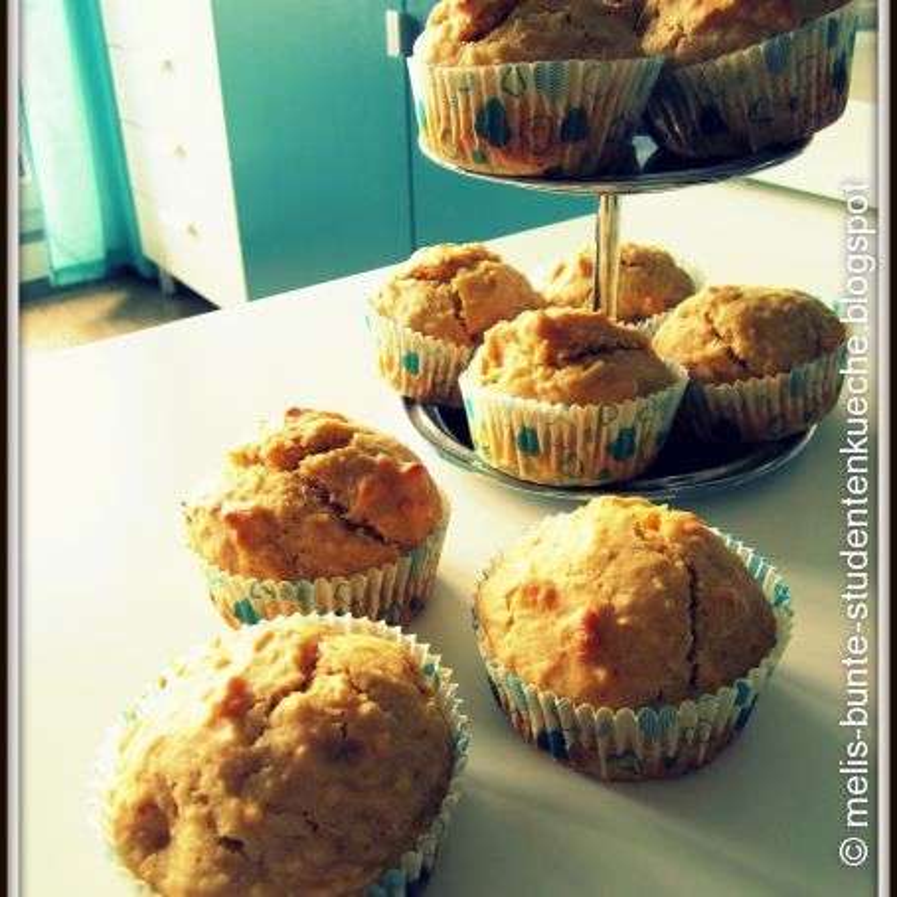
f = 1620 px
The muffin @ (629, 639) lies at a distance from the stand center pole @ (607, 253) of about 6.4 inches.
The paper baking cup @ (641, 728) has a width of 2.6 inches.
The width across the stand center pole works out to 0.3 inches.
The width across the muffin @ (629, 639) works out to 2.6 inches.
